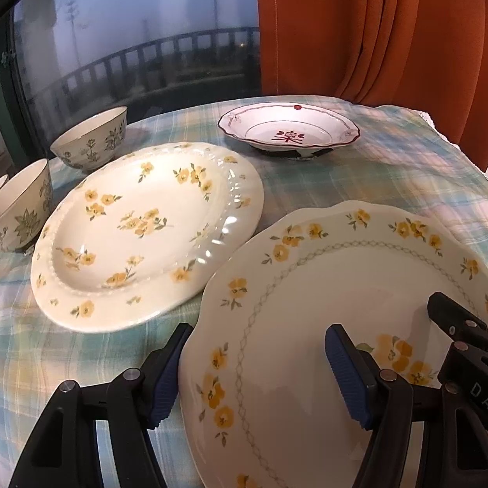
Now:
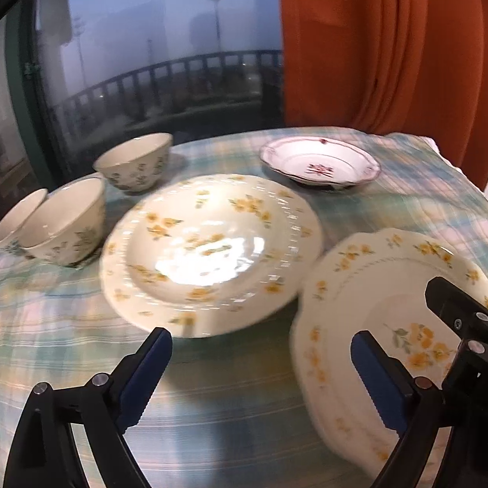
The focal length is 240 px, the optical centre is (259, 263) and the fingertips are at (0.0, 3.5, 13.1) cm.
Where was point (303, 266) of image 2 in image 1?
[227, 246]
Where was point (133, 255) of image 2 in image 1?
[64, 237]
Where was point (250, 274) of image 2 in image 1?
[172, 255]
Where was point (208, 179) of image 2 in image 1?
[154, 149]
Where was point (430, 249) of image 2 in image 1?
[412, 230]
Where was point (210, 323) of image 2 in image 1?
[103, 315]
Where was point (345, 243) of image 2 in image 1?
[283, 222]
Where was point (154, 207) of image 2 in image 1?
[94, 184]
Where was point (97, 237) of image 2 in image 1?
[38, 220]
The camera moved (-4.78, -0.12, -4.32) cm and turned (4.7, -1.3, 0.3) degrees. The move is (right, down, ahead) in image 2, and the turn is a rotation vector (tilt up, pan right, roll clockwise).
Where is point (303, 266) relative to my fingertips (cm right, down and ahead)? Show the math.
In image 1: (227, 246)
Lens distortion: small
Without the rotation = (227, 246) rotated by (-4.7, 1.3, -0.3) degrees = (233, 266)
Disparity in x = 233 - 303 = -70 px
Pixels from centre = 233 - 259 = -26 px
Depth = (focal length * move right - pixels from centre * move ahead) / disparity = (240 * (-4.78) - (-26) * (-4.32)) / (-70) = (-1147.2 - 112.32) / (-70) = -1259.52 / (-70) = 18.0 cm
Right of the camera = (x - centre x) * depth / focal length = (303 - 259) * 18.0 / 240 = 3.3 cm
Down from the camera = (y - centre y) * depth / focal length = (266 - 263) * 18.0 / 240 = 0.2 cm
From the fingertips = (right, down, depth) - fingertips = (3.3, 0.2, 18.0) - (0.0, 3.5, 13.1) = (3.3, -3.3, 4.9) cm
If I closed now, would that point be between the fingertips? no
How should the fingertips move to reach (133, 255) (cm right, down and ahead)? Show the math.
In image 1: (64, 237)
Lens distortion: too large to triangulate
Depth ~ 20.7 cm
Right of the camera ~ -12.1 cm
Down from the camera ~ -0.8 cm
From the fingertips = (right, down, depth) - fingertips = (-12.1, -0.8, 20.7) - (0.0, 3.5, 13.1) = (-12.1, -4.3, 7.6) cm
If I closed now, would that point be between the fingertips? no
